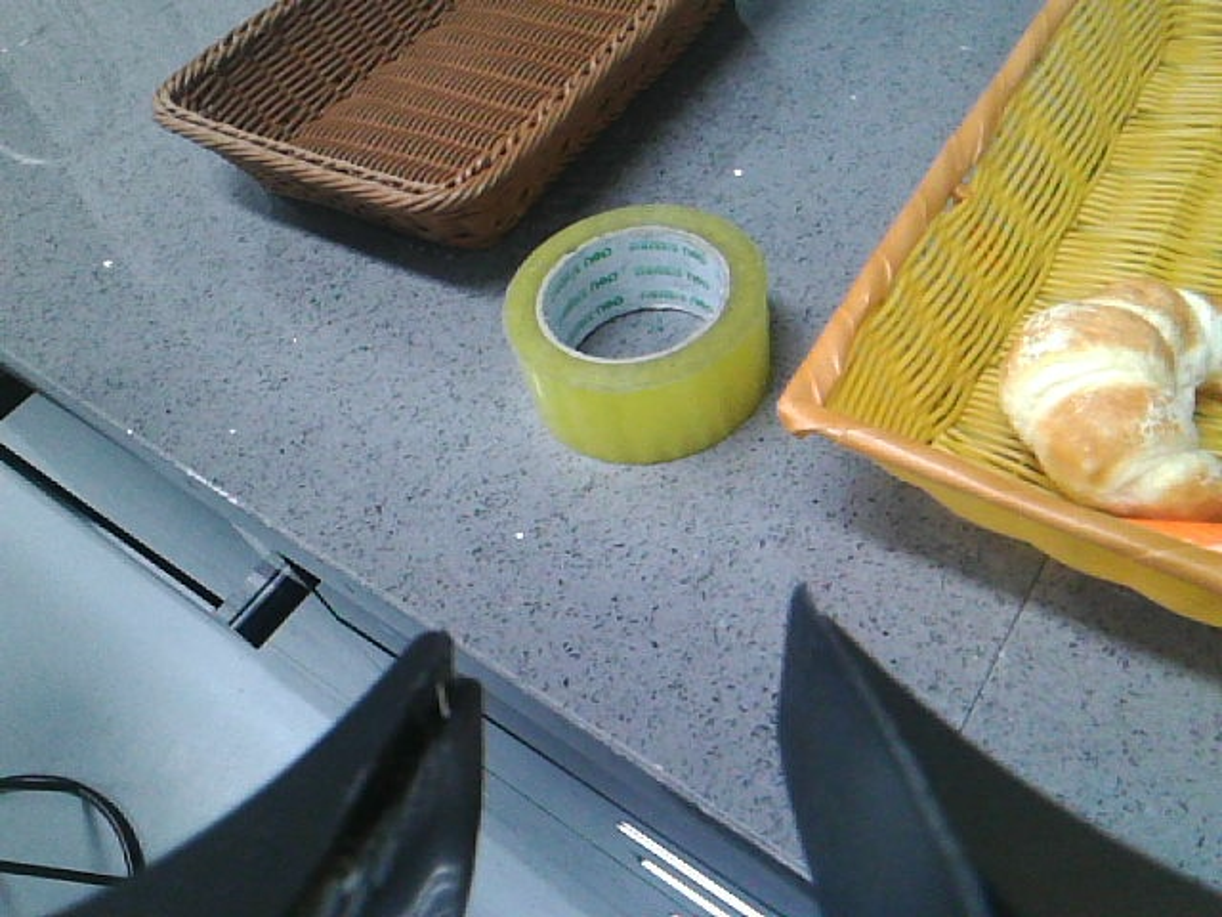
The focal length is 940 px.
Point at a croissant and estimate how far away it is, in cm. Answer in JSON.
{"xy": [1104, 371], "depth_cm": 30.8}
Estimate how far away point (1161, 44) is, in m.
0.47
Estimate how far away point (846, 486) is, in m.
0.37
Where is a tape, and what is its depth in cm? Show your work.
Pixel: (659, 405)
Opposite edges: (511, 339), (768, 329)
Size in the image = sqrt((768 - 511)^2 + (339 - 329)^2) = 257 px
True size ≈ 10.5 cm
Depth = focal length * true size / size in the image = 940 * 10.5 / 257 = 38.4 cm
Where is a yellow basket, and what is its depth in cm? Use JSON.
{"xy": [1075, 182], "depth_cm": 42.5}
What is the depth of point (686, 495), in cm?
38.2
